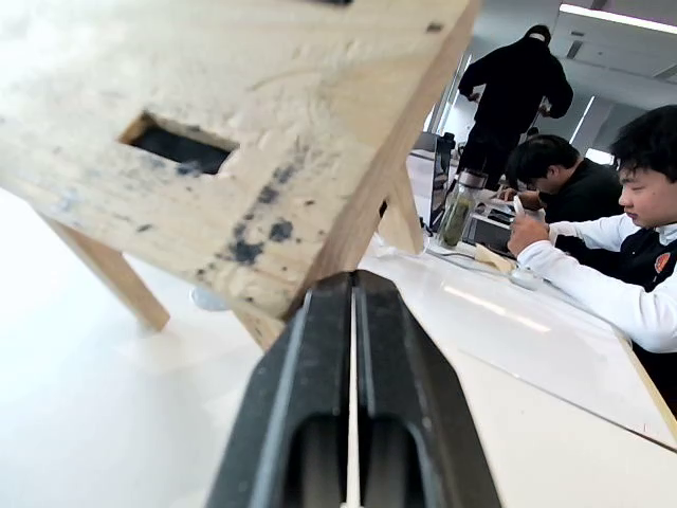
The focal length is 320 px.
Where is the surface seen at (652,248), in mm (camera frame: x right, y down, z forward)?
(771, -51, 804)

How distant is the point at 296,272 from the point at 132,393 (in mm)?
244

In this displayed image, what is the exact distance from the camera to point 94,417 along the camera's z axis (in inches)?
8.80

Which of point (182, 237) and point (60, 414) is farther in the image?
point (60, 414)

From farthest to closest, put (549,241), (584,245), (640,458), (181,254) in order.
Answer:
(584,245) → (549,241) → (640,458) → (181,254)

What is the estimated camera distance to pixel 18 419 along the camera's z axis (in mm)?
209

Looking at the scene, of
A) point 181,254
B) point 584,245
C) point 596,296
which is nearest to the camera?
point 181,254

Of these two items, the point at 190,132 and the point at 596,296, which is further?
the point at 596,296

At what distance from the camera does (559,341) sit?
0.497m

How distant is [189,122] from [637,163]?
37.58 inches

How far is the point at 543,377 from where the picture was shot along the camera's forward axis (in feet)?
1.312

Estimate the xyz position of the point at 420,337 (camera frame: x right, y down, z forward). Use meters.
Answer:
(0.016, 0.014, 0.066)

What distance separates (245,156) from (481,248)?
73.3 centimetres

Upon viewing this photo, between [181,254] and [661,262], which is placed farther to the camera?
[661,262]

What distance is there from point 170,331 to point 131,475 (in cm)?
13.9

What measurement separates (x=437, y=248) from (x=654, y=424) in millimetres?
483

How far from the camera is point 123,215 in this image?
9.1cm

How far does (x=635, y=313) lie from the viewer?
0.575m

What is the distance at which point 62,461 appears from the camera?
0.195m

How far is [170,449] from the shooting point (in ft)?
0.713

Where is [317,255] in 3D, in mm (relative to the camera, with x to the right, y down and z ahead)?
(-7, -3, 83)

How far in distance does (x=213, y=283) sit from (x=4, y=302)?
1.164ft

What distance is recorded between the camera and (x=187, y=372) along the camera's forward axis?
27.8 cm
